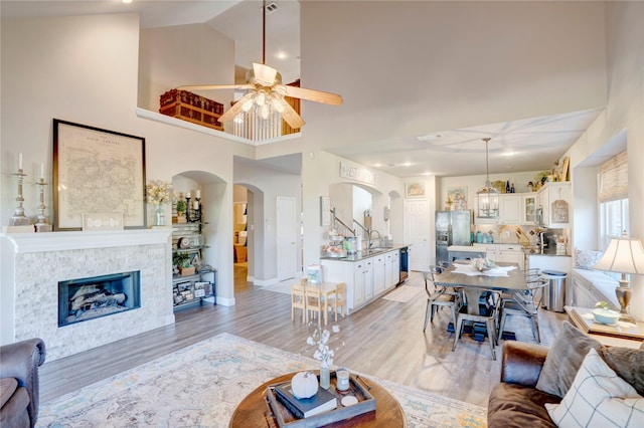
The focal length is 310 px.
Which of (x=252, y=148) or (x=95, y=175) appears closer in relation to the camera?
(x=95, y=175)

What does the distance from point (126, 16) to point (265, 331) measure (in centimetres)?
485

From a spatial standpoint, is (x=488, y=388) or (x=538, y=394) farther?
(x=488, y=388)

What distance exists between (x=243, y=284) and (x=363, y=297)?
3426 millimetres

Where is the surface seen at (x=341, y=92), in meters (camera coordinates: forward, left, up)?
(5.16, -0.33, 2.02)

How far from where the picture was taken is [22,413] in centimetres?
201

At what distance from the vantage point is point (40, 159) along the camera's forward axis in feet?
11.8

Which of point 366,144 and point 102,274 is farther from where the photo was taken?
point 366,144

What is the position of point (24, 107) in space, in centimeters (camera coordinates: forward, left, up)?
(349, 335, 121)

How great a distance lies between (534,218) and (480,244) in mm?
1347

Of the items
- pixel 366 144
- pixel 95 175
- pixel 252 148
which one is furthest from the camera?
pixel 252 148

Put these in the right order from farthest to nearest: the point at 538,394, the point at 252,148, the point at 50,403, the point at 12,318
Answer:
the point at 252,148
the point at 12,318
the point at 50,403
the point at 538,394

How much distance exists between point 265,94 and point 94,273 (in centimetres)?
324

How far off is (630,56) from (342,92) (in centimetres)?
344

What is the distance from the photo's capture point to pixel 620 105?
2.99 metres

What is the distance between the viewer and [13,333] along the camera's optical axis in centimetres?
331

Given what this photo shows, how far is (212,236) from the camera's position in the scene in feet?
19.2

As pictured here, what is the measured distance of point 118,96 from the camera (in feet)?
14.0

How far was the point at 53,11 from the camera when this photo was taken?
361cm

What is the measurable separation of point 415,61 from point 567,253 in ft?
14.2

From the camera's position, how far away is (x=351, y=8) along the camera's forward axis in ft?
16.6

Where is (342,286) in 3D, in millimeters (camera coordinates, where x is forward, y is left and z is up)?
(4973, -331, -1170)

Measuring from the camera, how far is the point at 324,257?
17.7 feet
